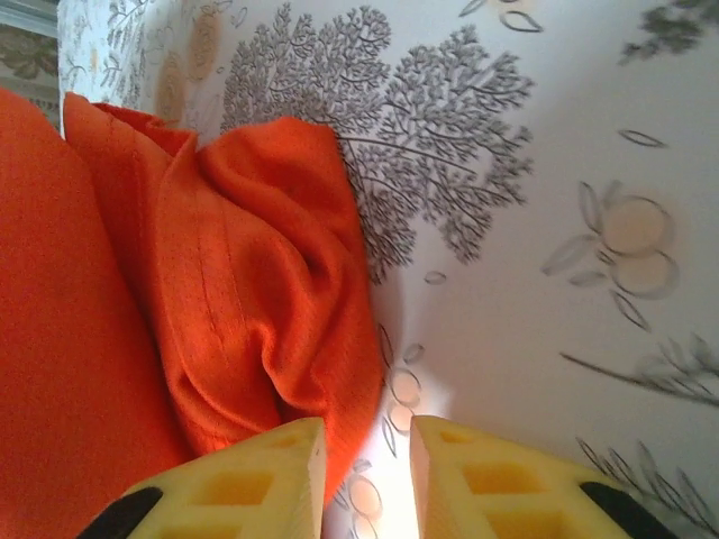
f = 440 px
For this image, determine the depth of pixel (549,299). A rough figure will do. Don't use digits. eight centimetres
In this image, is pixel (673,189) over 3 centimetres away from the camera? yes
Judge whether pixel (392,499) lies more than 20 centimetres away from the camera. no
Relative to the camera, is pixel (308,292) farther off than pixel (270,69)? no
